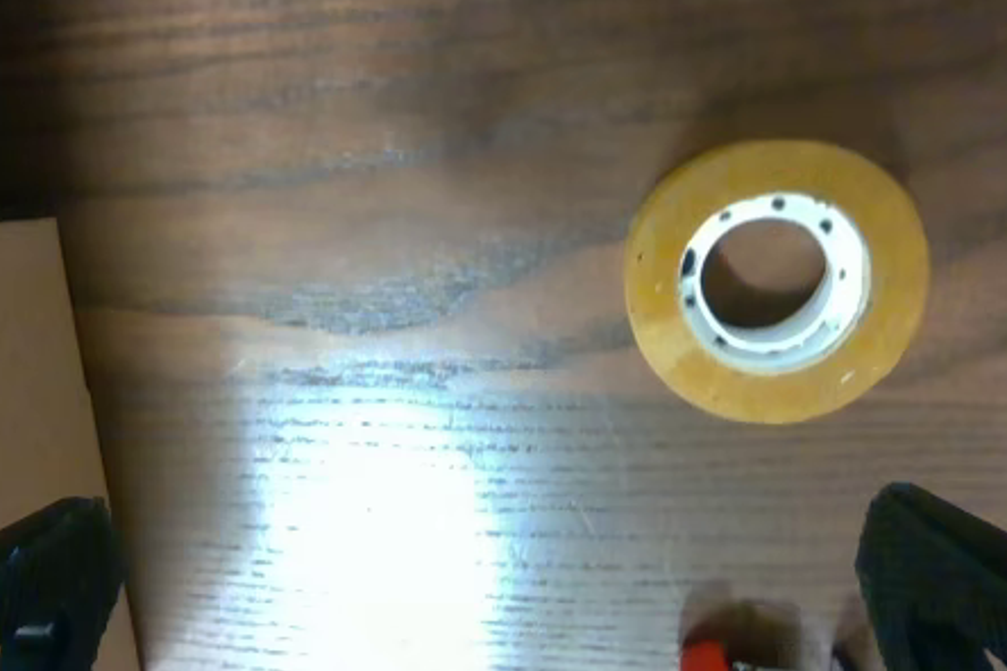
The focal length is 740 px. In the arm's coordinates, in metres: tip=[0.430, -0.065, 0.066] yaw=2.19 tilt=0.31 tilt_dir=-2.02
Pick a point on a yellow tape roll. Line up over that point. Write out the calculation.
Yellow tape roll: pixel (774, 375)
Spot straight below the gripper: (519, 380)
Offset right in the picture ≈ 0.051 m
Offset up in the picture ≈ 0.010 m
Picture right, in the arm's axes = (cos(yaw), sin(yaw)) = (cos(2.19), sin(2.19)) = (-0.580, 0.814)
Picture up, in the arm's axes = (-sin(yaw), cos(yaw)) = (-0.814, -0.580)
Move = offset right · picture right + offset up · picture up = 0.051 · (-0.580, 0.814) + 0.010 · (-0.814, -0.580) = (-0.038, 0.036) m
Goal = tip + move = (0.430, -0.065) + (-0.038, 0.036) = (0.392, -0.029) m
Length of the move = √((-0.038)² + 0.036²) = 0.052 m
Lined up to begin with (within 0.02 m)? 0.052 ≥ 0.02, so no
